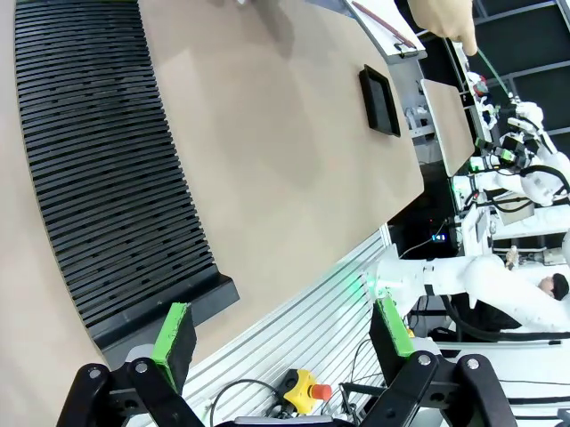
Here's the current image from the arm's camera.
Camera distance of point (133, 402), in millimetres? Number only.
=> 90
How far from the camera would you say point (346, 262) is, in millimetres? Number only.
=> 892
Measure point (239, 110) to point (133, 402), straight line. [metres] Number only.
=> 0.46
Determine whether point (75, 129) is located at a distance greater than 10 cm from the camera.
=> Yes
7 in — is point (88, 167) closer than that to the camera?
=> No
